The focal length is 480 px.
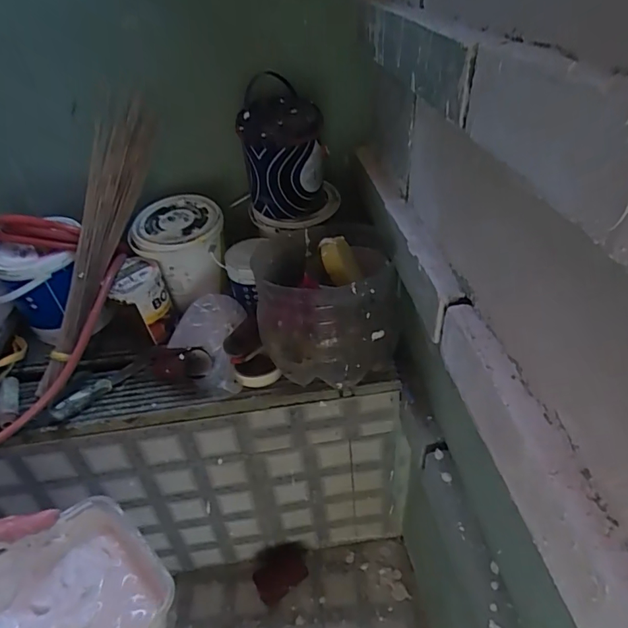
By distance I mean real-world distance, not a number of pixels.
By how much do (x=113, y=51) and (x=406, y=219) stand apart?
0.57 metres

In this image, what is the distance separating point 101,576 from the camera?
34.3 centimetres

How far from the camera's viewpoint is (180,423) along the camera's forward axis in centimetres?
83.5

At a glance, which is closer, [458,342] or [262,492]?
[458,342]

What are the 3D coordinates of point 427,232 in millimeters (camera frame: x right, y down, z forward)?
(164, -118, 703)

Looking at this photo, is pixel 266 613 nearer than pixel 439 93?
No

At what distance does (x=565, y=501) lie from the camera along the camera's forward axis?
0.38 m

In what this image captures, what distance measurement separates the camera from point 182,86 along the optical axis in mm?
897

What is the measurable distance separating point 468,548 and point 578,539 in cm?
30.8

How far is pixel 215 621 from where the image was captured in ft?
3.42

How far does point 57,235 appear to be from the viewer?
0.86 metres

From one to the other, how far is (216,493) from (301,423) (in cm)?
25.2

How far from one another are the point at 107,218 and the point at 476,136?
661 millimetres

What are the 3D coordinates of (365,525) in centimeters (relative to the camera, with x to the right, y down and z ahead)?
(11.8, 48.9, 112.0)

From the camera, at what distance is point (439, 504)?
27.75 inches

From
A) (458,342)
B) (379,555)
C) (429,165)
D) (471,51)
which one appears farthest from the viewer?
(379,555)

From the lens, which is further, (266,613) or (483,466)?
(266,613)

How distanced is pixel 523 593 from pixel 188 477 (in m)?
0.60

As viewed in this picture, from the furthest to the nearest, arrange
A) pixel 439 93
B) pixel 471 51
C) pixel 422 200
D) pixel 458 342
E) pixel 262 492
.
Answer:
pixel 262 492 → pixel 422 200 → pixel 458 342 → pixel 439 93 → pixel 471 51

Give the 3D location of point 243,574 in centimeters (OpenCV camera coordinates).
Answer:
(-16.3, 59.7, 111.1)

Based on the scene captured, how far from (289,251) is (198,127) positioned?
309 millimetres

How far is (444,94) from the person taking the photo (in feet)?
1.61

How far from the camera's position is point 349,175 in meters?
0.96
